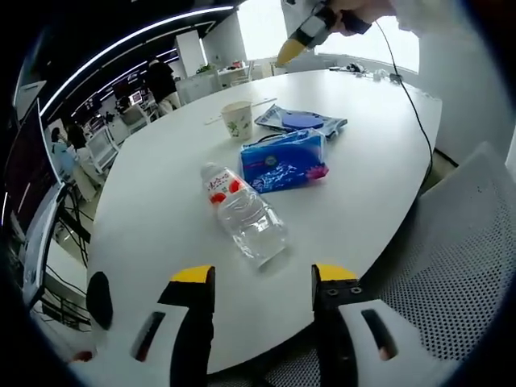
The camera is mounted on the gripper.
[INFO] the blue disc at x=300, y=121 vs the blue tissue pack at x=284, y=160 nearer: blue tissue pack
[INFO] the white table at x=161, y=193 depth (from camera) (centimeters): 30.5
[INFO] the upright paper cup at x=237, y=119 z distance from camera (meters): 0.343
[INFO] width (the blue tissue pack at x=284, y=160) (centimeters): 13.6
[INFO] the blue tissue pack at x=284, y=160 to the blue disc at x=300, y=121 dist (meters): 0.188
